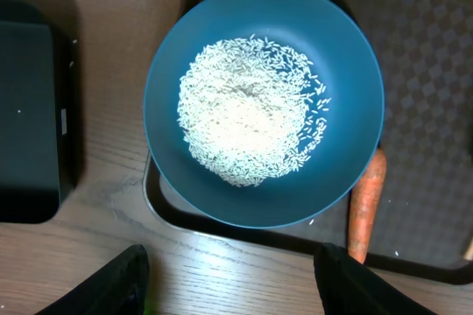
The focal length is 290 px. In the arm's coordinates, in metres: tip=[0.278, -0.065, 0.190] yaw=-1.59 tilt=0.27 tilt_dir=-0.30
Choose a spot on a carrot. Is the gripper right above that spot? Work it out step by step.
Carrot: pixel (367, 189)
Going straight down, the gripper lands at: (216, 153)
Error right in the picture: about 0.149 m
Error up in the picture: about -0.032 m
Picture right, in the arm's axes = (cos(yaw), sin(yaw)) = (cos(-1.59), sin(-1.59)) = (-0.019, -1.000)
Picture up, in the arm's axes = (-sin(yaw), cos(yaw)) = (1.000, -0.019)
Move = error right * picture right + error up * picture up = 0.149 * (-0.019, -1.000) + (-0.032) * (1.000, -0.019) = (-0.035, -0.148) m
New position = tip + move = (0.278, -0.065) + (-0.035, -0.148) = (0.243, -0.213) m
Length of the move = sqrt((-0.035)^2 + (-0.148)^2) = 0.152 m
Lined up (within 0.02 m)? 0.152 >= 0.02, so no
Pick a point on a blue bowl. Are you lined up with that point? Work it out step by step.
Blue bowl: pixel (307, 24)
Going straight down, the gripper lands at: (216, 153)
Error right in the picture: about 0.080 m
Error up in the picture: about 0.119 m
Picture right, in the arm's axes = (cos(yaw), sin(yaw)) = (cos(-1.59), sin(-1.59)) = (-0.019, -1.000)
Picture up, in the arm's axes = (-sin(yaw), cos(yaw)) = (1.000, -0.019)
Move = error right * picture right + error up * picture up = 0.080 * (-0.019, -1.000) + 0.119 * (1.000, -0.019) = (0.117, -0.082) m
New position = tip + move = (0.278, -0.065) + (0.117, -0.082) = (0.395, -0.147) m
Length of the move = sqrt(0.117^2 + (-0.082)^2) = 0.143 m
Lined up (within 0.02 m)? 0.143 >= 0.02, so no
